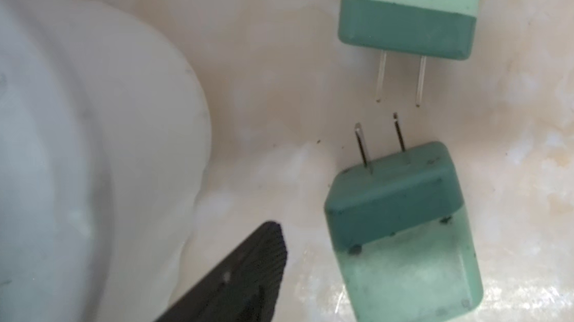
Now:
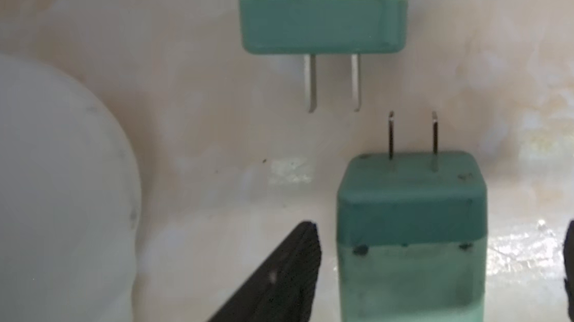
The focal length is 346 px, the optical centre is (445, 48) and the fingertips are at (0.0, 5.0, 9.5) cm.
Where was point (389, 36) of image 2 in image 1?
[461, 46]
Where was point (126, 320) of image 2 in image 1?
[176, 274]
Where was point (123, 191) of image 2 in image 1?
[201, 148]
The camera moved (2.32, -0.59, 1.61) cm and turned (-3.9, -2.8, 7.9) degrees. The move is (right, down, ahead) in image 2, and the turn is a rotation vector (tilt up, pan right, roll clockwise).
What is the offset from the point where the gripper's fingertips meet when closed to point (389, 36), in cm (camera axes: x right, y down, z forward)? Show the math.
Match in image 1: (461, 46)
Lens distortion: small
Without the rotation = (461, 46) rotated by (3.9, 2.8, -7.9) degrees = (476, 19)
Disparity in x = 476 − 389 = 87 px
Pixels from centre = 476 − 445 = 31 px
Depth = (focal length × move right − pixels from centre × move ahead) ÷ disparity = (346 × 2.32 − 31 × 1.61) ÷ 87 = (802.72 − 49.91) ÷ 87 = 752.81 ÷ 87 = 8.7 cm
Right of the camera = (x − centre x) × depth ÷ focal length = (389 − 445) × 8.7 ÷ 346 = -1.4 cm
Down from the camera = (y − centre y) × depth ÷ focal length = (36 − 48) × 8.7 ÷ 346 = -0.3 cm
Offset = (right, down, depth) − fingertips = (-1.4, -0.3, 8.7) − (0.0, 5.0, 9.5) = (-1.4, -5.3, -0.8) cm
Would the fingertips close on that exact spot? no
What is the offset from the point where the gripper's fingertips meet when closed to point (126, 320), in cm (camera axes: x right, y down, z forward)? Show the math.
Match in image 1: (176, 274)
Lens distortion: small
Without the rotation = (176, 274) rotated by (3.9, 2.8, -7.9) degrees = (242, 266)
Disparity in x = 242 − 126 = 116 px
Pixels from centre = 242 − 445 = -203 px
Depth = (focal length × move right − pixels from centre × move ahead) ÷ disparity = (346 × 2.32 − (-203) × 1.61) ÷ 116 = (802.72 − (-326.83)) ÷ 116 = 1129.55 ÷ 116 = 9.7 cm
Right of the camera ≈ -9.0 cm
Down from the camera ≈ 7.2 cm
Offset = (right, down, depth) − fingertips = (-9.0, 7.2, 9.7) − (0.0, 5.0, 9.5) = (-9.0, 2.2, 0.2) cm
Would the fingertips close on that exact spot? no
